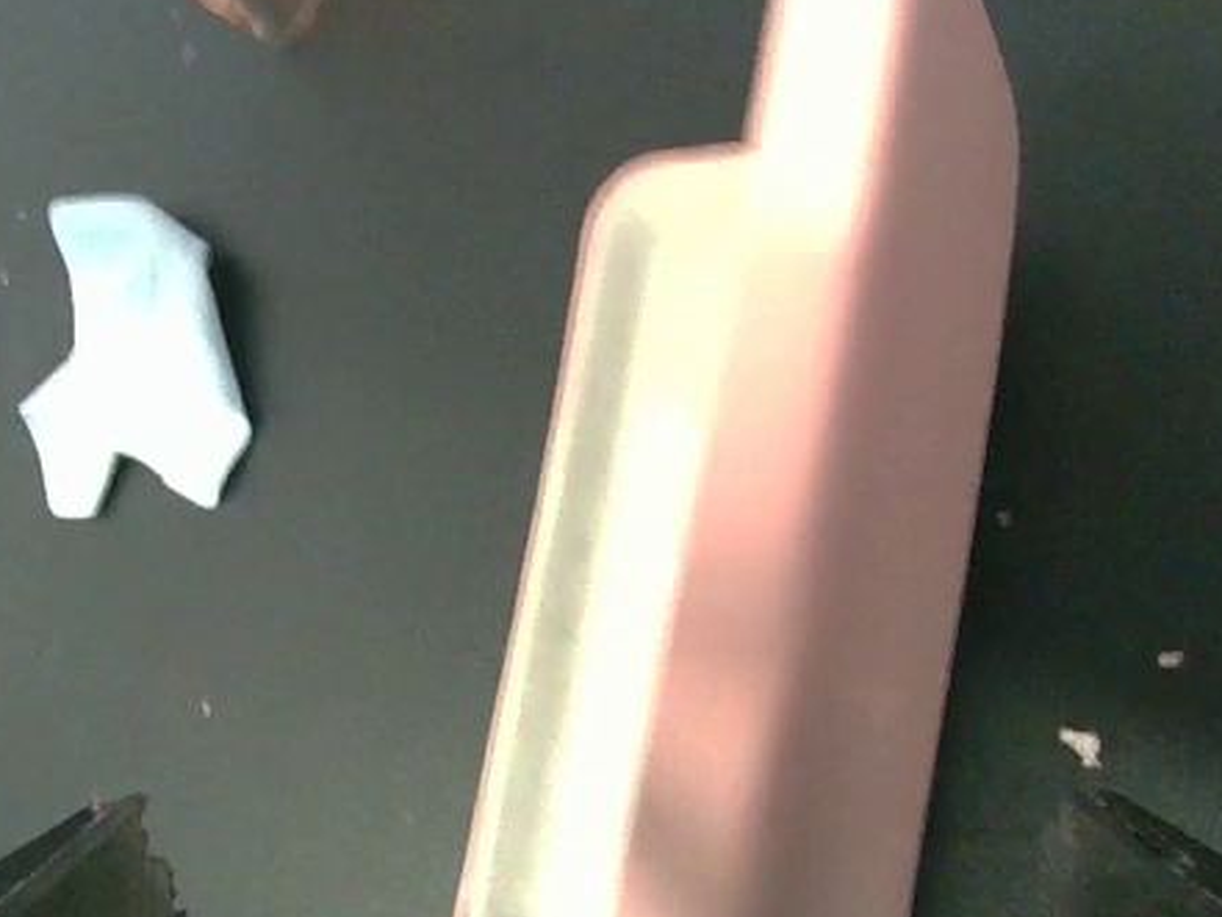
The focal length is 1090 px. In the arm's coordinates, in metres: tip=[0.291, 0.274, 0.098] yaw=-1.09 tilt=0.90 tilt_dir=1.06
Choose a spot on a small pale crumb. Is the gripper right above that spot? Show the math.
Small pale crumb: pixel (1073, 738)
Spot straight below the gripper: (943, 815)
Error right in the picture ≈ 0.021 m
Error up in the picture ≈ 0.012 m
Picture right, in the arm's axes = (cos(yaw), sin(yaw)) = (cos(-1.09), sin(-1.09)) = (0.462, -0.887)
Picture up, in the arm's axes = (-sin(yaw), cos(yaw)) = (0.887, 0.462)
Move = error right × picture right + error up × picture up = 0.021 × (0.462, -0.887) + 0.012 × (0.887, 0.462) = (0.020, -0.013) m
Target = tip + move = (0.291, 0.274) + (0.020, -0.013) = (0.311, 0.261) m
Length of the move = √(0.020² + (-0.013)²) = 0.024 m
Lined up (within 0.02 m)? 0.024 ≥ 0.02, so no
